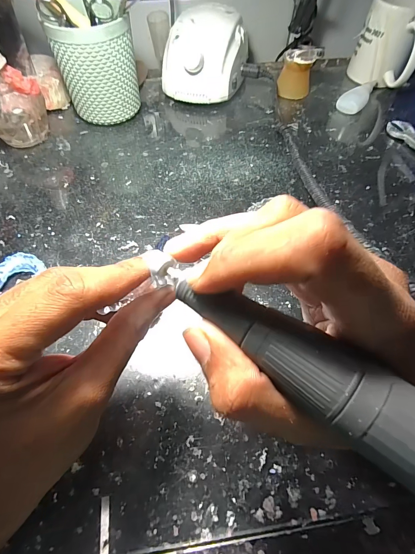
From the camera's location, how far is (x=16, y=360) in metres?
0.11

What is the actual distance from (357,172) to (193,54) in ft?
0.86

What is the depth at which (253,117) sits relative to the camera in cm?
42.1

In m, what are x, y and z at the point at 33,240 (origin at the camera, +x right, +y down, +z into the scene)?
(-0.176, -0.037, 0.300)

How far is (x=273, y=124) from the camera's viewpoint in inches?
16.20

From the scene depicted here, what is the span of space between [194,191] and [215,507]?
291 mm

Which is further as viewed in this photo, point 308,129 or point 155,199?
point 308,129

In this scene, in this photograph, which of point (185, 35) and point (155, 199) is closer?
point (155, 199)

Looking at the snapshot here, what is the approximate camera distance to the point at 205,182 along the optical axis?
353 mm

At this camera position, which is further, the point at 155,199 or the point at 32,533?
the point at 155,199

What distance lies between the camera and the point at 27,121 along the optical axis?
34.4cm

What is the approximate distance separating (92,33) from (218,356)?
373mm

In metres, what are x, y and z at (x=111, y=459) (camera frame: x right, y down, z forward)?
(-0.066, 0.127, 0.206)

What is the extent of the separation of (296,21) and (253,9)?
0.346 feet

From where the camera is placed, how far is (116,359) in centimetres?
14.2

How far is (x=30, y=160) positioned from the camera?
0.36 meters

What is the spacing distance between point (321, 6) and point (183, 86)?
0.28 m

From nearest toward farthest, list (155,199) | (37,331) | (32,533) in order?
(37,331) → (32,533) → (155,199)

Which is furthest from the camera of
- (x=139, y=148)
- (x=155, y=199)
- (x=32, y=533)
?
(x=139, y=148)

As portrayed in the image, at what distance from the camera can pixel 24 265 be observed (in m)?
0.28

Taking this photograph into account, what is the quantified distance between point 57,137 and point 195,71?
0.20 meters

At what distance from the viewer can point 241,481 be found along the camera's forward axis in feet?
0.65

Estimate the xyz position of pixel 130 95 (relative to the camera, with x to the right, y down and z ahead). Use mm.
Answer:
(-100, -234, 387)
